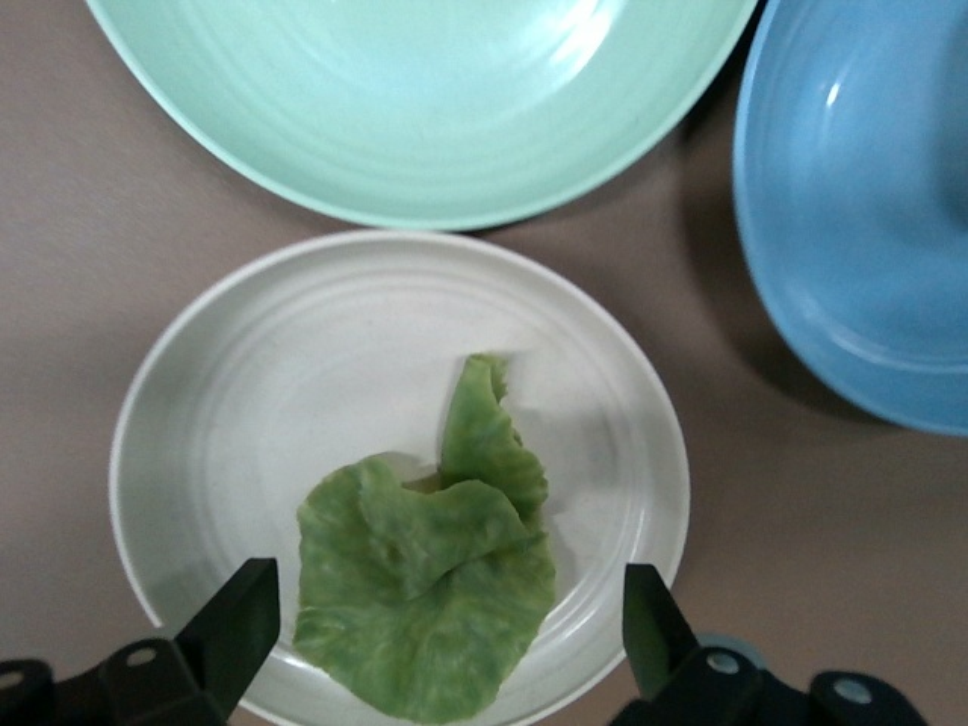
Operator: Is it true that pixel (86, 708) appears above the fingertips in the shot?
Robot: no
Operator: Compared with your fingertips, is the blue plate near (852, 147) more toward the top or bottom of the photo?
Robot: top
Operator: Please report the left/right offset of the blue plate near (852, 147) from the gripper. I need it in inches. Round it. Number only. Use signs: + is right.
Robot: 5
